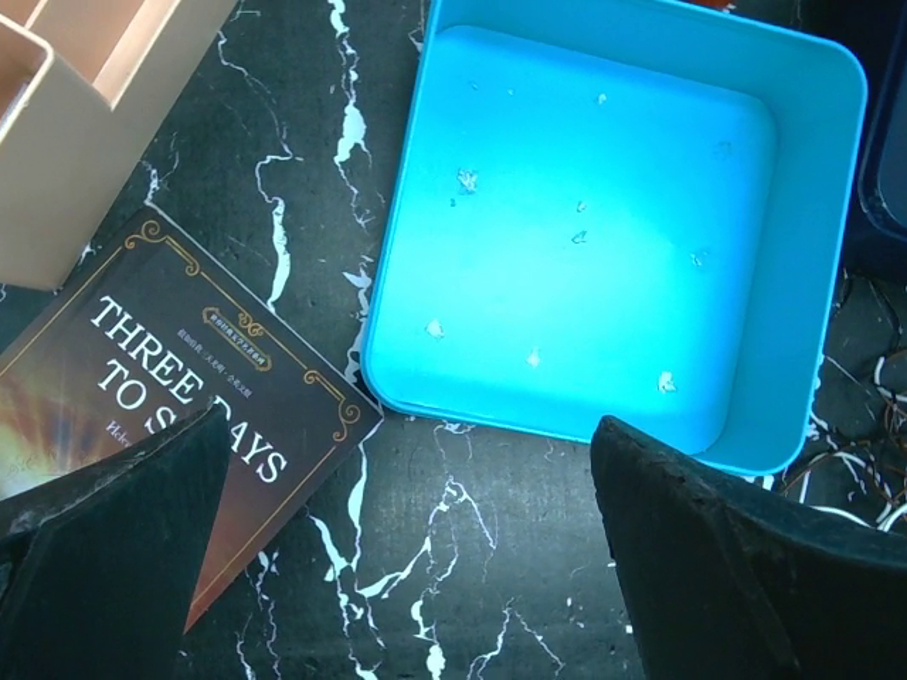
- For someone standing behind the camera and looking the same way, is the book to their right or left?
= left
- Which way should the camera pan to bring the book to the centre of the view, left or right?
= left
